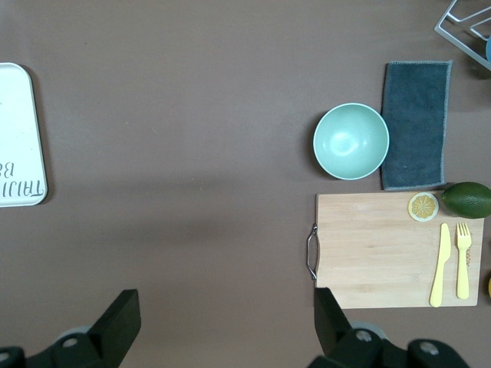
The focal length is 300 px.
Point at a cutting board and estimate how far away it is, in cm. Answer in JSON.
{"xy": [377, 257], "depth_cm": 58.6}
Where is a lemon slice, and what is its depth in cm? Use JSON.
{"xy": [423, 203], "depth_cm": 57.0}
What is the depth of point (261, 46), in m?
0.545
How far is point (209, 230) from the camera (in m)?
0.589
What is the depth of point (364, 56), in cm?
54.9
